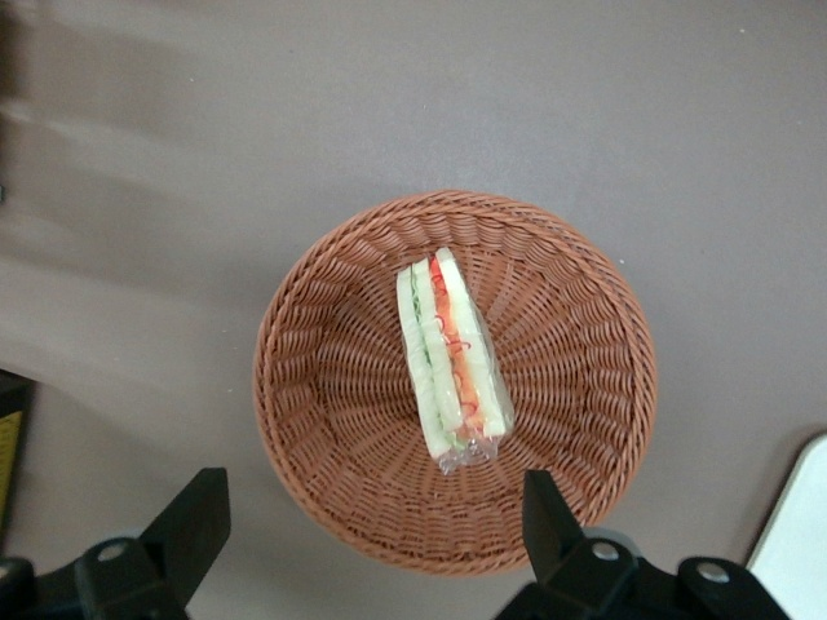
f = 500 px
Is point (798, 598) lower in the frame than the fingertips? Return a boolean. True
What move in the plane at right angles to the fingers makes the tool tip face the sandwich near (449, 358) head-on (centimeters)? Right by 3.3 centimetres / up by 0.1 centimetres
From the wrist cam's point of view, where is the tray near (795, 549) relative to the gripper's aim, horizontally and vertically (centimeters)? Right by 33.4 centimetres / down by 18.6 centimetres
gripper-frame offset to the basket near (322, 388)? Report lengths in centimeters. Left by 6.5 centimetres / down by 4.9 centimetres / forward by 24.9 centimetres
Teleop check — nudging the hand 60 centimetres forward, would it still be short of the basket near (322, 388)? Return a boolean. False
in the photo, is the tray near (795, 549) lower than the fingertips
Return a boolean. True
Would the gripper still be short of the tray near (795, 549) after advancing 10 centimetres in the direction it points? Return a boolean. True
